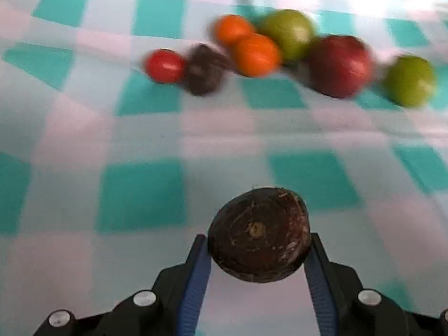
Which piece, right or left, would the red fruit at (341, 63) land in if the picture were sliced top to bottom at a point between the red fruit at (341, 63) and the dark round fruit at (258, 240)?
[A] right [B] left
A

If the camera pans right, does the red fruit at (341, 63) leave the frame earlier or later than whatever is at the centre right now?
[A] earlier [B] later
B

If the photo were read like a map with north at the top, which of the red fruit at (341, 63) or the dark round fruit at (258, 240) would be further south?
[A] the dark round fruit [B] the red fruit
A

